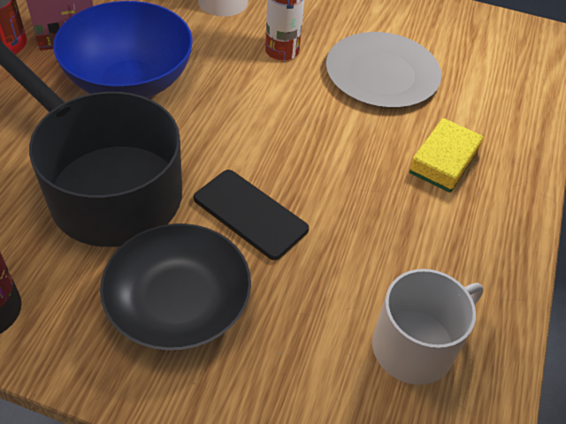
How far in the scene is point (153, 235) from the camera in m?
0.791

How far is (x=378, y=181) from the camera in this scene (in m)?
0.898

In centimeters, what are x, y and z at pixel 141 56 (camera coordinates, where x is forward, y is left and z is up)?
(102.0, 21.2, 23.4)

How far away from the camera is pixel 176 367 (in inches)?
28.23

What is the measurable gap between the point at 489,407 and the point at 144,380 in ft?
1.180

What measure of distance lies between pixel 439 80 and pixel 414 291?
1.316ft

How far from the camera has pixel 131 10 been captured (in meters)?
1.007

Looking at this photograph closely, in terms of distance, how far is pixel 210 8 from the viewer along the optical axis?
1.096 m

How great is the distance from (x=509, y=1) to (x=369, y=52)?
185.1 centimetres

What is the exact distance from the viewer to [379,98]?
3.229 ft

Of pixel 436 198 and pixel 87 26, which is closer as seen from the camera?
pixel 436 198

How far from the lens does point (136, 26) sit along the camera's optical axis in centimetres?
101.8

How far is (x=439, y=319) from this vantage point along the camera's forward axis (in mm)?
760

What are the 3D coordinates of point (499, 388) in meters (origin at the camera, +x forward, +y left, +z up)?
(0.723, -0.230, -0.187)

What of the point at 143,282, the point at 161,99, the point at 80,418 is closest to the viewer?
the point at 80,418

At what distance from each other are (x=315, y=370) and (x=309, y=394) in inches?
1.10

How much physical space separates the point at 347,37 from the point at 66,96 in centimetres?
43.2

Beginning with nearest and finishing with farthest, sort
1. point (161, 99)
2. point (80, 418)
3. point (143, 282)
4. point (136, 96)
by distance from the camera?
point (80, 418) < point (143, 282) < point (136, 96) < point (161, 99)

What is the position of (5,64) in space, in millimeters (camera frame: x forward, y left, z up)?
(839, 341, 181)

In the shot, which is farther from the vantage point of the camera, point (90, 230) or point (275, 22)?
point (275, 22)

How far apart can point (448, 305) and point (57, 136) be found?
1.655 feet

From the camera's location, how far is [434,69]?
102.9cm
